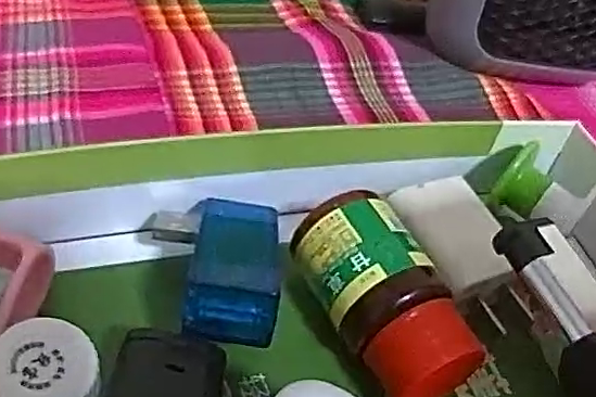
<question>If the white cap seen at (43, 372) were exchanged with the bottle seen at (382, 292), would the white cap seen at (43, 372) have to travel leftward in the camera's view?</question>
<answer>no</answer>
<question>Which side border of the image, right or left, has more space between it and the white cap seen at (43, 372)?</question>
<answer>right</answer>
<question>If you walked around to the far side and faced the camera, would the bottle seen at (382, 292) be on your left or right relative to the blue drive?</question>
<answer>left</answer>
